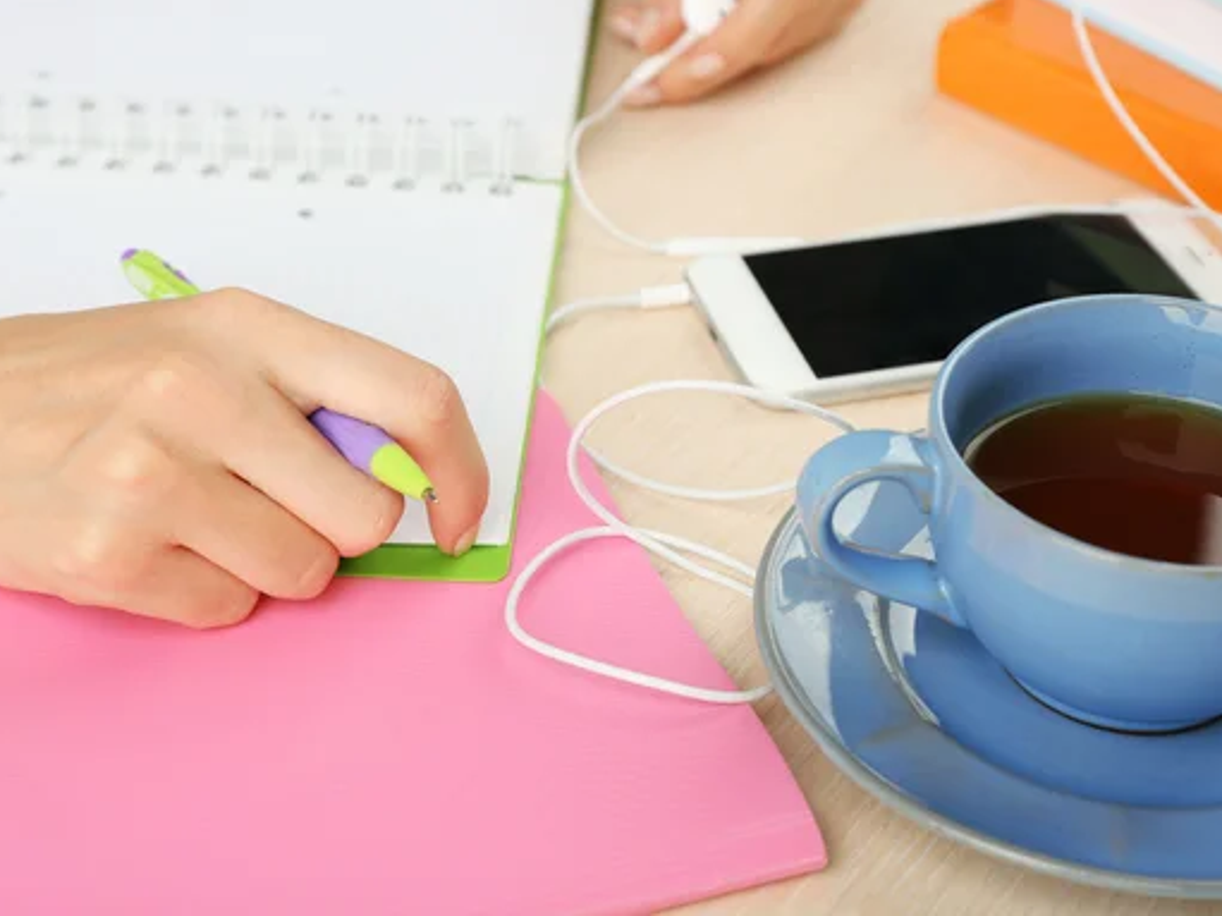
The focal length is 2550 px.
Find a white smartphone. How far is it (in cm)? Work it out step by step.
Location: (936, 292)
Endpoints: (711, 331), (1218, 249)
Apparent size = sqrt((1218 - 711)^2 + (331 - 249)^2) = 514 px
True size: about 11.7 cm
Depth = focal length * true size / apparent size = 2550 * 11.7 / 514 = 58.0 cm
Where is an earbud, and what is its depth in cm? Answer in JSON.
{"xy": [697, 25], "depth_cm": 66.0}
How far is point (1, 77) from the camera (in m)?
0.635
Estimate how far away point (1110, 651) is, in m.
0.435
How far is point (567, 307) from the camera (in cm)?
58.2
